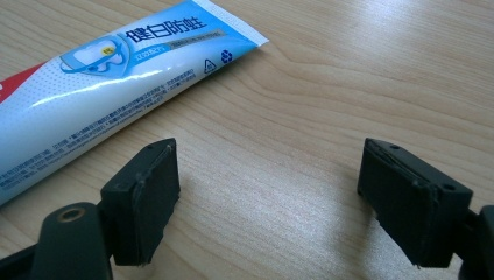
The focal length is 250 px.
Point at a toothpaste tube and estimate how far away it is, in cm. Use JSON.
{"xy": [76, 97], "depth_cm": 9.7}
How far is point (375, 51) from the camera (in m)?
0.14
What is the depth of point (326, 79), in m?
0.13
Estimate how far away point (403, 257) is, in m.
0.09
